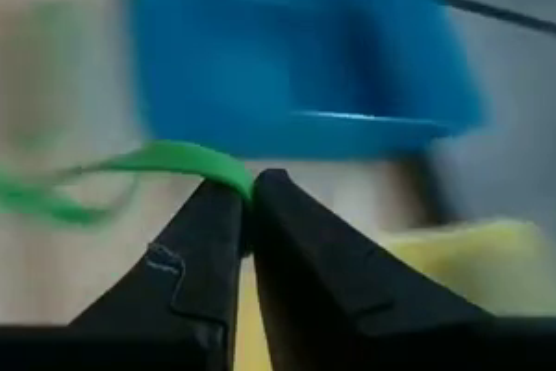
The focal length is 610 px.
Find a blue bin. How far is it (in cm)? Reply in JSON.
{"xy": [301, 63], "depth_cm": 37.7}
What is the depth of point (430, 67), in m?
0.36
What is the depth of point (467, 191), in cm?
178.7
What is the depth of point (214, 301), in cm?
6.2
